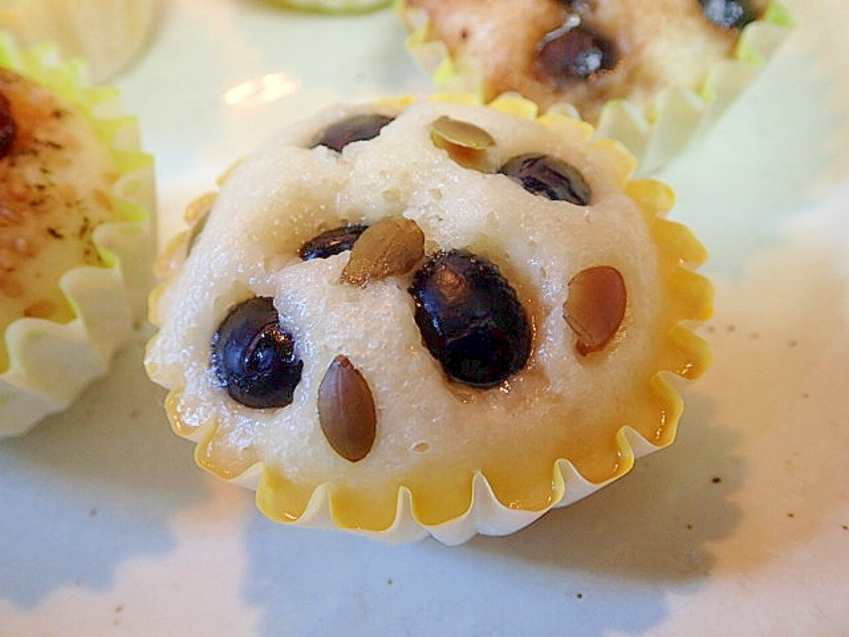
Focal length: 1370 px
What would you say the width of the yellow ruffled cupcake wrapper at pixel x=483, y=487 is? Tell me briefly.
It measures about 5.0cm.
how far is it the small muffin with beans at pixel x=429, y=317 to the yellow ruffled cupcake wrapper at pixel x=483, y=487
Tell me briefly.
1.7cm or so.
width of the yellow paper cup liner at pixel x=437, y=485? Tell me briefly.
Close to 5.8cm.
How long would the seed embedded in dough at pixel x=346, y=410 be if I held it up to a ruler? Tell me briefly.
It's 1.0cm long.
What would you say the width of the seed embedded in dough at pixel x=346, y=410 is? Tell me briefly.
My estimate is 0.5cm.
